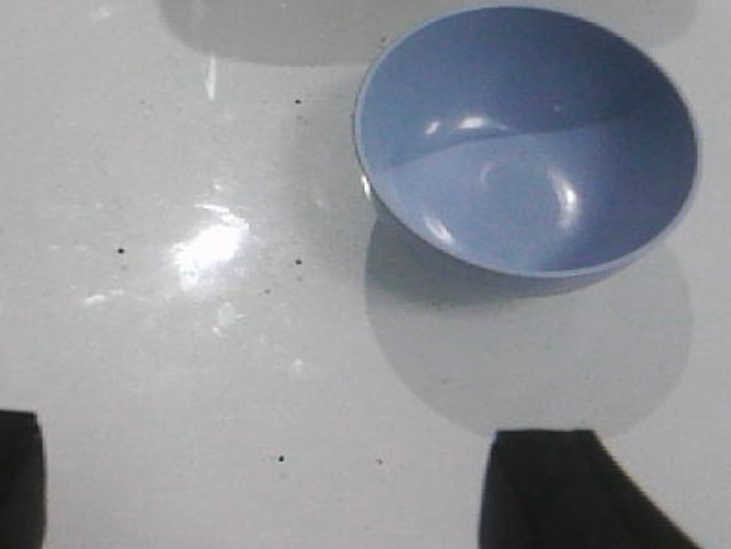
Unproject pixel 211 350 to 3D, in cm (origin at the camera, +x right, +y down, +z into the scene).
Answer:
(-6.3, 3.1, 36.9)

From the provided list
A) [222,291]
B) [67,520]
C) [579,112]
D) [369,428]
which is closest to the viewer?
[67,520]

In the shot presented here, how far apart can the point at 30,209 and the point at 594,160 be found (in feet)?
0.820

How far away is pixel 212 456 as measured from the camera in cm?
34.8

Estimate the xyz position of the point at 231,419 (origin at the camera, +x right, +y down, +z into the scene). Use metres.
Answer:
(-0.053, 0.057, 0.356)

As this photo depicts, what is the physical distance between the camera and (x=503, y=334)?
1.262ft

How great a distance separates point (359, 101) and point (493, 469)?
278 mm

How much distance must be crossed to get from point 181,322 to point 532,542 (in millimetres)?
296

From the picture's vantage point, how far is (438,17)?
391mm

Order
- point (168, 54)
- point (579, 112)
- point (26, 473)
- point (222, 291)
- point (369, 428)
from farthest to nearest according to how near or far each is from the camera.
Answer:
point (168, 54) → point (579, 112) → point (222, 291) → point (369, 428) → point (26, 473)

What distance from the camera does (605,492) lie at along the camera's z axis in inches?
3.88

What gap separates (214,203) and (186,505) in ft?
0.442

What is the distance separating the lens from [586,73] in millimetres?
406

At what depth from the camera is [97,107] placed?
0.424 meters

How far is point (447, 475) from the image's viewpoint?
1.158 feet

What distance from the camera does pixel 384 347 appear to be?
0.376 meters

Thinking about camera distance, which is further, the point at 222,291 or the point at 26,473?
the point at 222,291

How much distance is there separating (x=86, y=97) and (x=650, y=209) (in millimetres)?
257

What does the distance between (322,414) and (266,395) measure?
2.3cm

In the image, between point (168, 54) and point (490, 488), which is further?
point (168, 54)

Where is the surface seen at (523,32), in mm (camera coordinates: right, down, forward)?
(68, -105, 404)

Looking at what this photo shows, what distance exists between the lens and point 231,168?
16.27 inches

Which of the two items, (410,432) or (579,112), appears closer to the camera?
(410,432)
